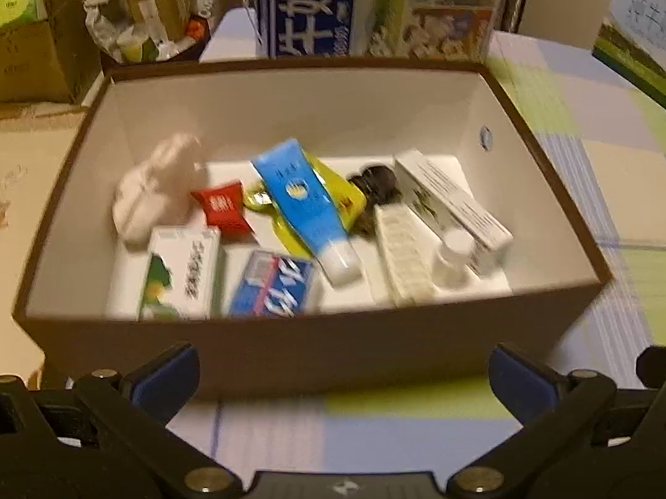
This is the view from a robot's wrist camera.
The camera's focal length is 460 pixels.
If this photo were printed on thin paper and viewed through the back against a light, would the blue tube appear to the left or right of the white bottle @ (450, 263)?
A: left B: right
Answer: B
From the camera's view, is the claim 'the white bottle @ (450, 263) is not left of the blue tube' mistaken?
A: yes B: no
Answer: B
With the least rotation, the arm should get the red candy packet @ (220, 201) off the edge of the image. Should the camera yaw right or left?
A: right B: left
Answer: A
